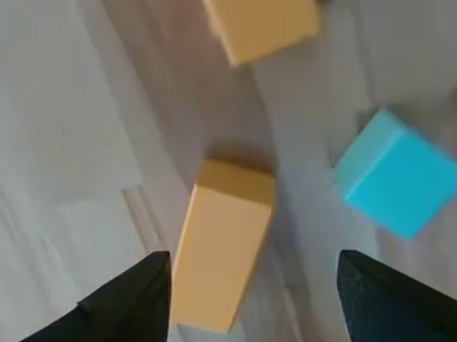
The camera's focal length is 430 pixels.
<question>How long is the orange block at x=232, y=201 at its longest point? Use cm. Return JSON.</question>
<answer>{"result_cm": 6.5}</answer>
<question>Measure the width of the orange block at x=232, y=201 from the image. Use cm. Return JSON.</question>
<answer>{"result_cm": 2.8}</answer>
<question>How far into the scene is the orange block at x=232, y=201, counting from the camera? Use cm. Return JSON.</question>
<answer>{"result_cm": 14.6}</answer>
